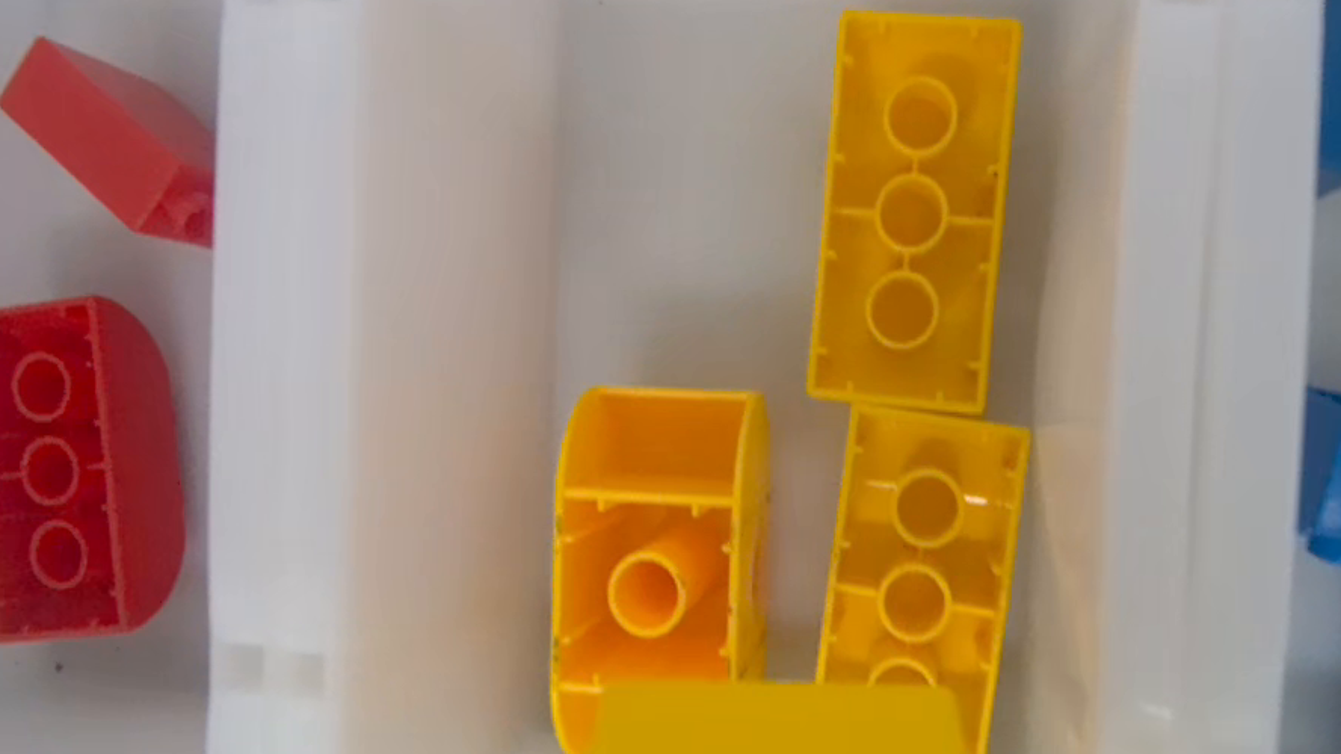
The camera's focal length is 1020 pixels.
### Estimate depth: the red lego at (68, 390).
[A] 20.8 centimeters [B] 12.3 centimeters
A

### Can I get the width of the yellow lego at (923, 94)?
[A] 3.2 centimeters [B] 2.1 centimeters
A

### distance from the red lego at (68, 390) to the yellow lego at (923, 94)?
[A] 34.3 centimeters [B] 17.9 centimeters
B

